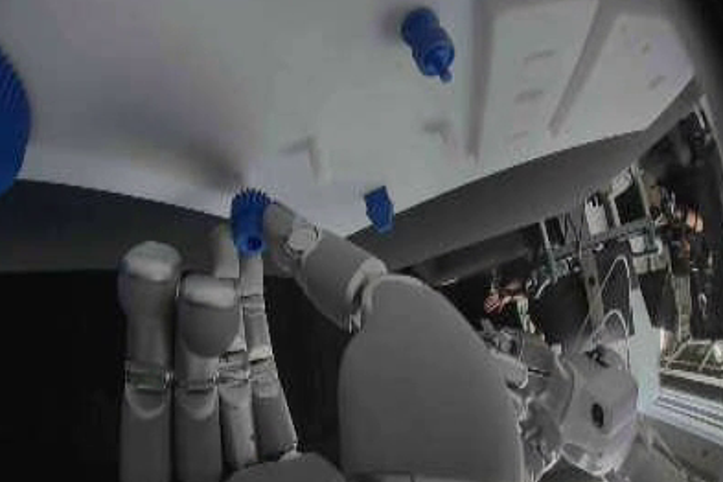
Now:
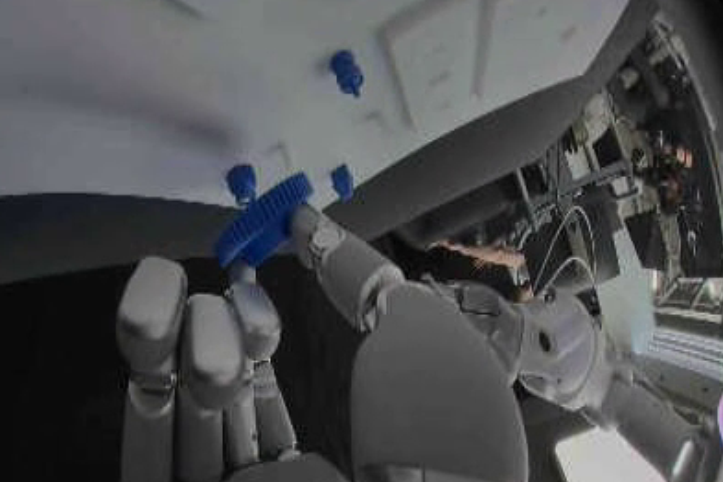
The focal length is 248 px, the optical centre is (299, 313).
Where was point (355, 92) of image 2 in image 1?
[442, 74]
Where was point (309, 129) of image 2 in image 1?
[354, 127]
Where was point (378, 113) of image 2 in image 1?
[443, 124]
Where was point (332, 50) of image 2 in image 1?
[412, 2]
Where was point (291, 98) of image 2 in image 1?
[337, 68]
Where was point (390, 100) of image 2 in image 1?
[464, 110]
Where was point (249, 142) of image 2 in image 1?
[264, 136]
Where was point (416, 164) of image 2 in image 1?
[459, 200]
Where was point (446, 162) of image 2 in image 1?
[488, 202]
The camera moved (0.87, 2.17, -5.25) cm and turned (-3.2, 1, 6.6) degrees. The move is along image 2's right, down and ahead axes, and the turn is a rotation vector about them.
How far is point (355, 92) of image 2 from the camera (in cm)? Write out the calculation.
In image 1: (442, 74)
Lens distortion: too large to triangulate
Estimated depth ≈ 10.6 cm
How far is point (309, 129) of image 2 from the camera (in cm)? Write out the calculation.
In image 1: (354, 127)
Lens distortion: too large to triangulate
Estimated depth ≈ 15.5 cm
